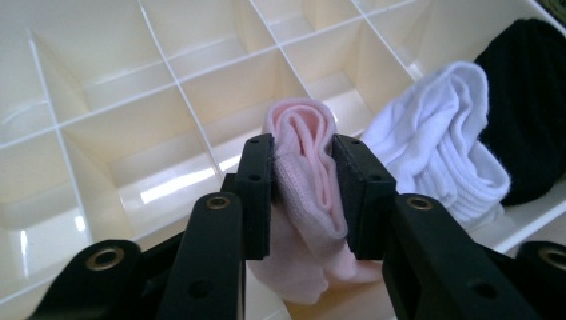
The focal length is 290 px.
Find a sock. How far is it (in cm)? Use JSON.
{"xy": [421, 134], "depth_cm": 12.4}
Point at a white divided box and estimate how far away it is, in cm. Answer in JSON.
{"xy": [144, 82], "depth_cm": 19.5}
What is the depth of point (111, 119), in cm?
14.2
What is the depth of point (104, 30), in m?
0.168
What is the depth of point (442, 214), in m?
0.069
